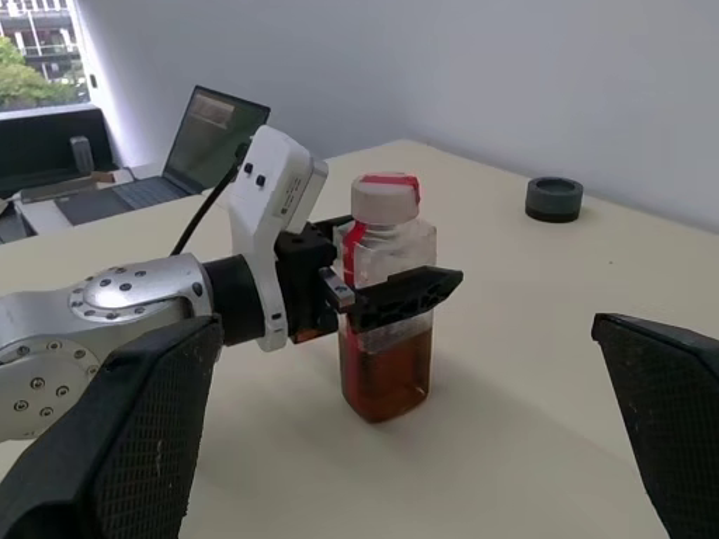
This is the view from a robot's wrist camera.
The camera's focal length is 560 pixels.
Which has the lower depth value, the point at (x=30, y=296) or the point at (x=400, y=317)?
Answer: The point at (x=30, y=296)
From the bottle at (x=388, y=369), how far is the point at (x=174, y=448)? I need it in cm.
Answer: 26.6 cm
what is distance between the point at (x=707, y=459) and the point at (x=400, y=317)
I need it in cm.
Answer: 24.4 cm
